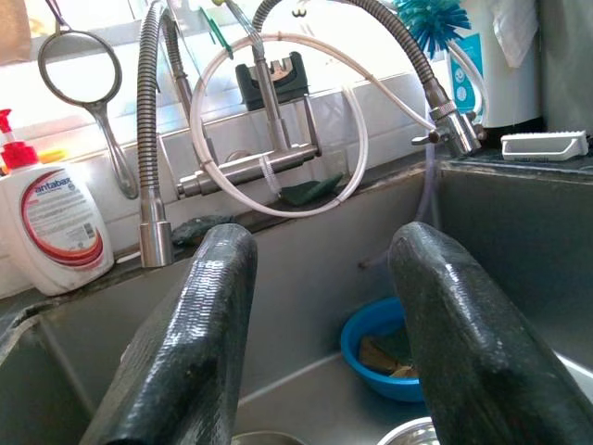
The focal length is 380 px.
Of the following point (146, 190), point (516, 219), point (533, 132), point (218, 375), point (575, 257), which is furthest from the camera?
point (533, 132)

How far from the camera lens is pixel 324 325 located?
0.494 meters

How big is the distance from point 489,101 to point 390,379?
0.360m

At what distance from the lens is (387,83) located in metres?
0.544

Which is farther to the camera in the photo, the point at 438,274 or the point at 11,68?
the point at 11,68

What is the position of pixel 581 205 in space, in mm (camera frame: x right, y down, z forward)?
(265, -13, 344)

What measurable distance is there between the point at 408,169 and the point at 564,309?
247mm

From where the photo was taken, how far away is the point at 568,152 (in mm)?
377

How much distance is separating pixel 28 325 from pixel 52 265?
0.059 metres

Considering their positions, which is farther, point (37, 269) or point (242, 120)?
point (242, 120)

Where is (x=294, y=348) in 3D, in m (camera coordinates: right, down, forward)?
(-0.006, 0.167, 0.481)

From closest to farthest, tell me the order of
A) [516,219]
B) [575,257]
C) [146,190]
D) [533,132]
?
[146,190]
[575,257]
[516,219]
[533,132]

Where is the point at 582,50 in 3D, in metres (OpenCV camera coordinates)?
(0.295, -0.176, 0.383)

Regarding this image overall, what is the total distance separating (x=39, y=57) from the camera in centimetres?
39.4

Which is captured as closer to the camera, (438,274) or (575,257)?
(438,274)

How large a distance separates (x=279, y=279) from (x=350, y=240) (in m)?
0.109

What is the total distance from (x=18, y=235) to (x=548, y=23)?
59.9 centimetres

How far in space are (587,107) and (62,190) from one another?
56.0 cm

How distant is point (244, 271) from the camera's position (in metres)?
0.082

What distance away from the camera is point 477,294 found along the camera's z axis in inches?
2.58

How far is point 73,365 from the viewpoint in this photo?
1.253 feet

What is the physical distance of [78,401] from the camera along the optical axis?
0.380 meters

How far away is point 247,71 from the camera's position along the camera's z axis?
0.462 m
